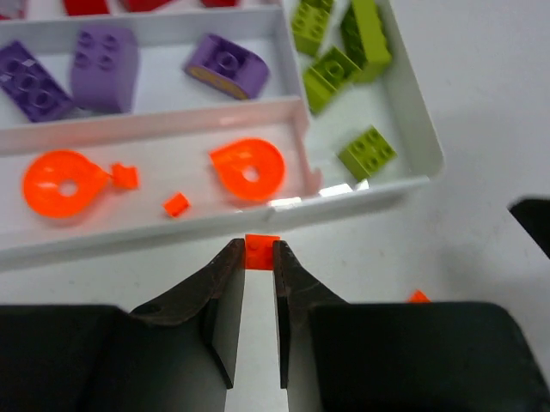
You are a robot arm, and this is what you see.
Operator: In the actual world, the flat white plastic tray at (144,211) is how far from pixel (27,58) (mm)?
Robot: around 134 millimetres
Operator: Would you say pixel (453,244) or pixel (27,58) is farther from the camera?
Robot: pixel (453,244)
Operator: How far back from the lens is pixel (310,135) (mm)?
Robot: around 278 millimetres
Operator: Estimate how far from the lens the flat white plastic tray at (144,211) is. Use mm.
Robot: around 245 millimetres
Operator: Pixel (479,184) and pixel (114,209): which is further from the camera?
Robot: pixel (479,184)
